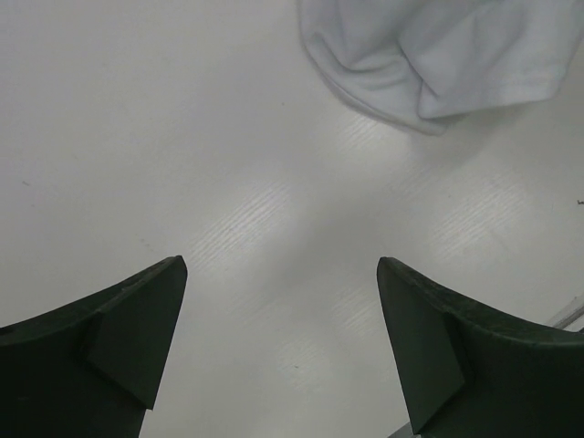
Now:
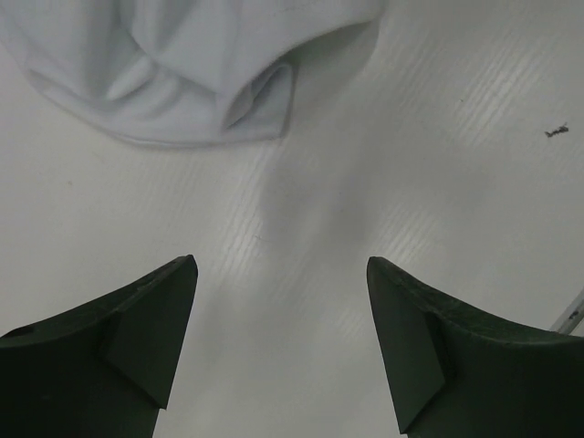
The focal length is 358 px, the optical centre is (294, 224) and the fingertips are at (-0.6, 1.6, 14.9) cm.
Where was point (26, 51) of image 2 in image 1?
[321, 17]
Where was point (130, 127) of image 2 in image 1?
[353, 88]
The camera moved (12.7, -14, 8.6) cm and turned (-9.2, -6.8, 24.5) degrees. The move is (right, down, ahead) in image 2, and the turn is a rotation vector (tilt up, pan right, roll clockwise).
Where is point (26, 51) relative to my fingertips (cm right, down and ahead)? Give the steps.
In image 1: (321, 17)
Lens distortion: small
Corrected for the turn = (321, 17) rotated by (9.2, 6.8, -24.5) degrees = (256, -68)
Parallax in x = 256 - 26 = 230 px
Pixels from centre = 256 - 294 = -38 px
Depth = (focal length * move right - pixels from centre * move ahead) / parallax = (358 * 12.7 - (-38) * 8.6) / 230 = (4546.6 - (-326.8)) / 230 = 4873.4 / 230 = 21.2 cm
Right of the camera = (x - centre x) * depth / focal length = (26 - 294) * 21.2 / 358 = -15.9 cm
Down from the camera = (y - centre y) * depth / focal length = (51 - 224) * 21.2 / 358 = -10.2 cm
From the fingertips = (right, down, depth) - fingertips = (-15.9, -10.2, 21.2) - (-0.6, 1.6, 14.9) = (-15.3, -11.8, 6.3) cm
If I closed now, would that point be between the fingertips? no
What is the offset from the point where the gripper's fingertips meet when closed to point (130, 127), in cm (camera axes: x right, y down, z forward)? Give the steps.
In image 1: (353, 88)
Lens distortion: small
Corrected for the turn = (353, 88) rotated by (9.2, 6.8, -24.5) degrees = (321, -8)
Parallax in x = 321 - 130 = 191 px
Pixels from centre = 321 - 294 = 27 px
Depth = (focal length * move right - pixels from centre * move ahead) / parallax = (358 * 12.7 - 27 * 8.6) / 191 = (4546.6 - 232.2) / 191 = 4314.4 / 191 = 22.6 cm
Right of the camera = (x - centre x) * depth / focal length = (130 - 294) * 22.6 / 358 = -10.4 cm
Down from the camera = (y - centre y) * depth / focal length = (127 - 224) * 22.6 / 358 = -6.1 cm
From the fingertips = (right, down, depth) - fingertips = (-10.4, -6.1, 22.6) - (-0.6, 1.6, 14.9) = (-9.8, -7.7, 7.7) cm
If I closed now, would that point be between the fingertips? no
